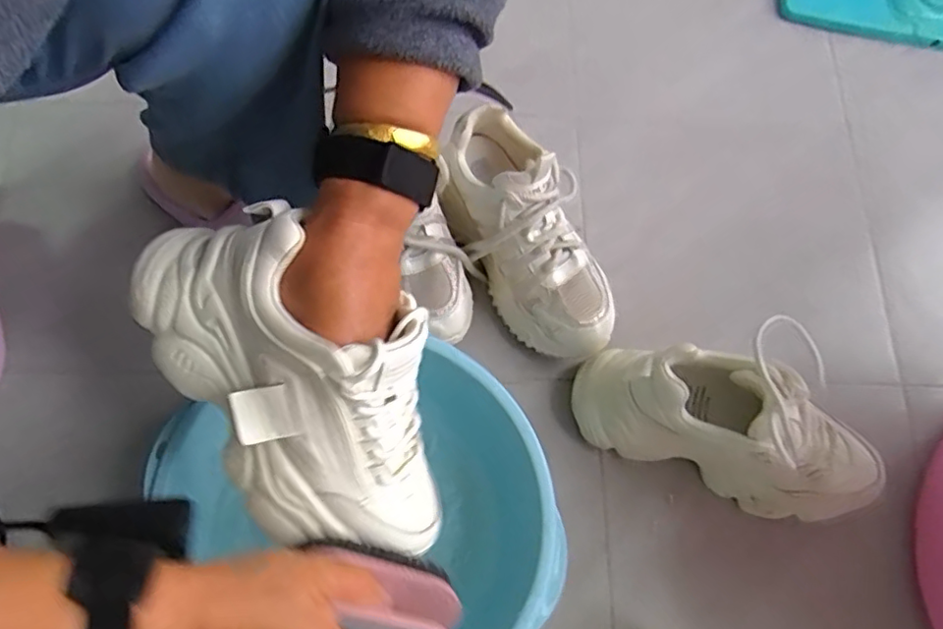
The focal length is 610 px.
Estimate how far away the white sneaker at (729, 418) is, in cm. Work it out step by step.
Edges: (581, 435), (861, 435)
Real span parallel to the image plane ~ 23.0 cm
Apparent span = 861 - 581 = 280 px
Depth = focal length * real span / apparent span = 610 * 23.0 / 280 = 50.1 cm
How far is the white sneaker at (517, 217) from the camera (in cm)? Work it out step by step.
Edges: (479, 106), (571, 361)
Real span parallel to the image plane ~ 23.6 cm
Apparent span = sqrt((571 - 479)**2 + (361 - 106)**2) = 271 px
Depth = focal length * real span / apparent span = 610 * 23.6 / 271 = 53.1 cm
